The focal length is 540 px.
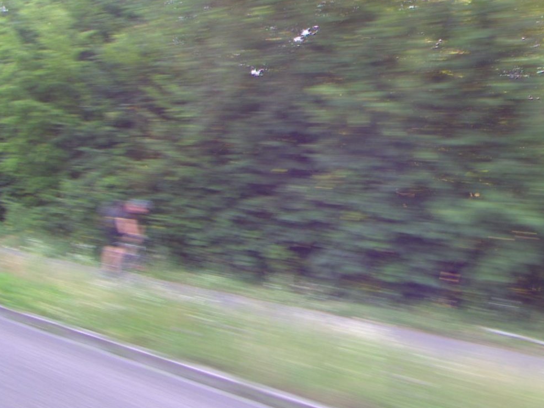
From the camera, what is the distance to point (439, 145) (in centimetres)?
1049

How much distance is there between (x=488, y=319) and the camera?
33.4ft

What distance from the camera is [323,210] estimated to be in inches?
456

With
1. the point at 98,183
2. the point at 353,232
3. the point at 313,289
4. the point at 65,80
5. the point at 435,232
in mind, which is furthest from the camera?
the point at 65,80

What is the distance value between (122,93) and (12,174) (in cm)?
406

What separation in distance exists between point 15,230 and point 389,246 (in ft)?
42.3

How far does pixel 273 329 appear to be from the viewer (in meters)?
5.98

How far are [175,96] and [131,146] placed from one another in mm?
5045

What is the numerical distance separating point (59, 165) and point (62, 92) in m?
2.09

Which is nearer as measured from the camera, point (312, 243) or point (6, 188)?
point (312, 243)

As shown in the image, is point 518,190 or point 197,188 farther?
point 197,188

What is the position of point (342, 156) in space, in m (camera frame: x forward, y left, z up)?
(11.07, -1.47, 0.93)

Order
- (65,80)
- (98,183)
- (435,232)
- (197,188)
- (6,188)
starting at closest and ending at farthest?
1. (435,232)
2. (197,188)
3. (98,183)
4. (65,80)
5. (6,188)

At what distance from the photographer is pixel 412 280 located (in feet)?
33.9

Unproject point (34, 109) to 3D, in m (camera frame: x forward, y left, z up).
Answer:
(16.93, 6.75, 2.55)

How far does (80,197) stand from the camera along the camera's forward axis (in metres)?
14.9

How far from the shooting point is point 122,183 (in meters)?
14.7

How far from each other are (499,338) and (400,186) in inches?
133

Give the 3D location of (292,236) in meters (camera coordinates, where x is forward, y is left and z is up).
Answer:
(11.96, -0.48, -0.70)

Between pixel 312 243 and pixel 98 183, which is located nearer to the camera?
pixel 312 243

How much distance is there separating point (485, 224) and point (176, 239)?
8.18 metres

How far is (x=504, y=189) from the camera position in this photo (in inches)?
401

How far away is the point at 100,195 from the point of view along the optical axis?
14.4 metres
